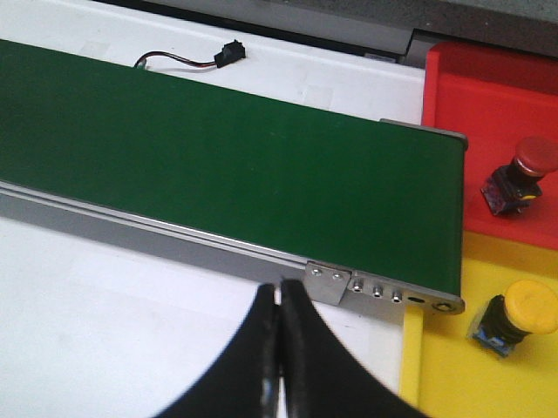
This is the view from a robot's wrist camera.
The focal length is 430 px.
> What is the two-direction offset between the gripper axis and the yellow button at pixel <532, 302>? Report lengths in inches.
right 6.7 in, then down 3.9 in
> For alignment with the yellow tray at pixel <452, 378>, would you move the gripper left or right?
right
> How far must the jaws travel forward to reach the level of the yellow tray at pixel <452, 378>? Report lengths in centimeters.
16.9 cm
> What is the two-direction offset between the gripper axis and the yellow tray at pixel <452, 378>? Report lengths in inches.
right 5.2 in, then down 7.0 in
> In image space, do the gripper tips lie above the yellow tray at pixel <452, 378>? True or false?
true
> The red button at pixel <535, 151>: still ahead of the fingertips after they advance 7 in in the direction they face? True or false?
true
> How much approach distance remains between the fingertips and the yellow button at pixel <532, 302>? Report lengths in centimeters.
15.5 cm
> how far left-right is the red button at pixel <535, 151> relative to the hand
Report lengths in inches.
right 8.3 in
